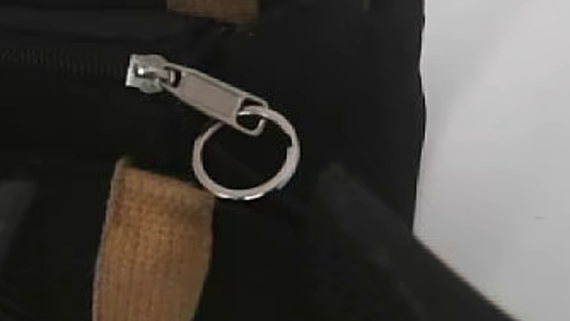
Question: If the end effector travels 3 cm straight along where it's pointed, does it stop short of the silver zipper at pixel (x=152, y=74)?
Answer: yes

